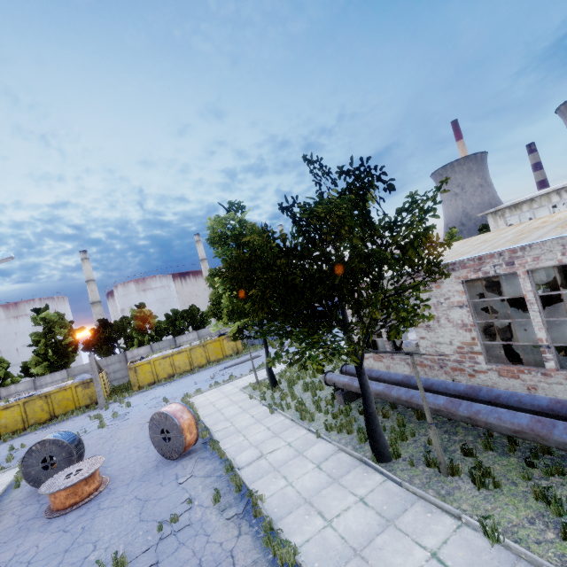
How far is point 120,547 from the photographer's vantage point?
769cm

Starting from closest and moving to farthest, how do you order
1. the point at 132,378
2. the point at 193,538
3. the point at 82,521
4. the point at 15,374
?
the point at 193,538 < the point at 82,521 < the point at 132,378 < the point at 15,374

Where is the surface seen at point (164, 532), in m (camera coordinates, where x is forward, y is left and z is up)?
(7.84, 3.29, -6.87)

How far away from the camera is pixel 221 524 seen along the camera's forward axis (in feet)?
24.7

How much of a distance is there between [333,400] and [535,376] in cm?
744

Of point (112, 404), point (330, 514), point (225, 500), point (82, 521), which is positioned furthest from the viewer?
point (112, 404)

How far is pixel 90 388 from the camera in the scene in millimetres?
26469

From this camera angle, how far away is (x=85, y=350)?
3622 centimetres

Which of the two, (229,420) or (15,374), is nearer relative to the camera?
(229,420)

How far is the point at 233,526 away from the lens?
7355 mm

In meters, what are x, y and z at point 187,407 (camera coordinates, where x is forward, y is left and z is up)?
(12.32, 4.18, -5.41)

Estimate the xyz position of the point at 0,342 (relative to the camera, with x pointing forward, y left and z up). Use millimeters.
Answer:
(52312, 52231, -10871)

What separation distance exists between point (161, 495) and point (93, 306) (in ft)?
200

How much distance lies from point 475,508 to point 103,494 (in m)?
12.2

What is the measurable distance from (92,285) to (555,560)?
70913mm

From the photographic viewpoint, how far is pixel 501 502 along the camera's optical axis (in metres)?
6.01

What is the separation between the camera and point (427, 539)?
5.67 m

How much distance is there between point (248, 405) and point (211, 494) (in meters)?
6.95

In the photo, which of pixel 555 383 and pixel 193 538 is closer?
pixel 193 538

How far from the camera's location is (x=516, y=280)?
1931cm

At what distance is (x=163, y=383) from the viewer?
27.8 meters

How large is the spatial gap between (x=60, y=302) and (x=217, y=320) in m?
60.7
